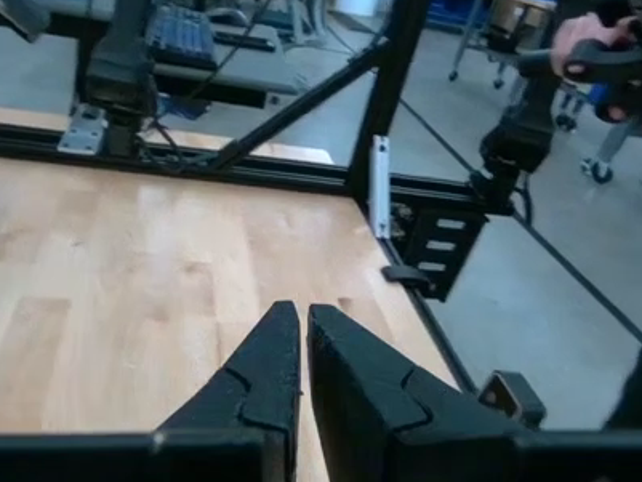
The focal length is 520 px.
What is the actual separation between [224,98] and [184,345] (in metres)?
0.682

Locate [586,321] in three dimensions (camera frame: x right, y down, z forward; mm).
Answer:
(1159, 351, 2463)

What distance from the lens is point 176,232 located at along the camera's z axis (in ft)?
2.016

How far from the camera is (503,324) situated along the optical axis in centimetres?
228.7

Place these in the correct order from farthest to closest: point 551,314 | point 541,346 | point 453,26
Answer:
1. point 453,26
2. point 551,314
3. point 541,346

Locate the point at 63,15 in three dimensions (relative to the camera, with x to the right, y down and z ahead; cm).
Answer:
(-46.2, -40.7, 86.6)

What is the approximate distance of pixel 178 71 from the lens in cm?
95.7

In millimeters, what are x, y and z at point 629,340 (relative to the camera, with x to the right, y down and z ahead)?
(1314, 424, 2423)

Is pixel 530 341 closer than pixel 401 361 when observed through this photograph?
No

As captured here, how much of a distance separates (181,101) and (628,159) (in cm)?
481.7

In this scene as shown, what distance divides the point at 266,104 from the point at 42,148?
490 millimetres

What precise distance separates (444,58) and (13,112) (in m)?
5.518

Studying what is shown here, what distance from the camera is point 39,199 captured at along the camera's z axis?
595 mm

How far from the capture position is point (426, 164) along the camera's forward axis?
3.384 metres

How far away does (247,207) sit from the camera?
71.4 centimetres

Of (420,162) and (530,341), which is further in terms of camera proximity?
(420,162)

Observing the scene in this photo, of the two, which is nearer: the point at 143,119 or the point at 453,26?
the point at 143,119

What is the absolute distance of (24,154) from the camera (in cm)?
66.2

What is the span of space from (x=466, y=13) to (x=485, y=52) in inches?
17.70

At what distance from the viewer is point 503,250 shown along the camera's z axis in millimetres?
2852

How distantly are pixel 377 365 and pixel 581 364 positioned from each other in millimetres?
2376

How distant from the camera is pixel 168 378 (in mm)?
430

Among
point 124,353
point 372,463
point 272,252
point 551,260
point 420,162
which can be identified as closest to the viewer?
point 372,463
